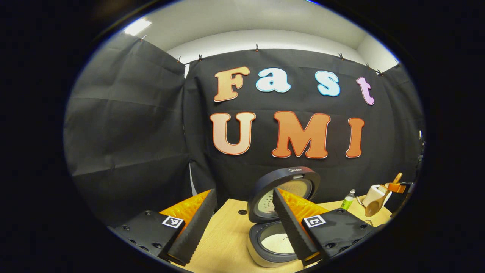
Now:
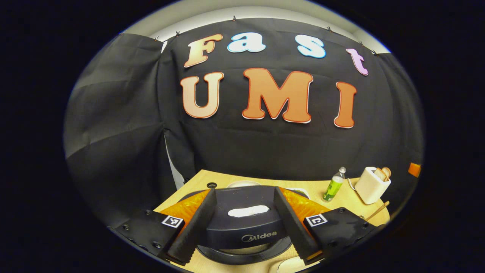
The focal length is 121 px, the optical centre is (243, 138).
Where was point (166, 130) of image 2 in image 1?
[192, 161]
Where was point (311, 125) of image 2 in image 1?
[327, 159]
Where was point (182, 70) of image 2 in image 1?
[211, 104]
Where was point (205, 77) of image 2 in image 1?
[237, 116]
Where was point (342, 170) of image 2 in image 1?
[352, 191]
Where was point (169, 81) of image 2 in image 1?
[195, 112]
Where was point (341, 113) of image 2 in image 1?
[351, 146]
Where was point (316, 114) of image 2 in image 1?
[331, 150]
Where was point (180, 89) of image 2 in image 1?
[208, 123]
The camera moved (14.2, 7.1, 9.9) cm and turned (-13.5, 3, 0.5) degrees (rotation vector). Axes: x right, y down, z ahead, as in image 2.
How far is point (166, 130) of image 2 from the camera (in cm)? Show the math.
Match in image 1: (192, 161)
Lens distortion: too large to triangulate
Depth by eye ≈ 86.0 cm
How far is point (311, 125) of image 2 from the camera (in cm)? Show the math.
Match in image 1: (327, 159)
Lens distortion: too large to triangulate
Depth by eye ≈ 56.9 cm
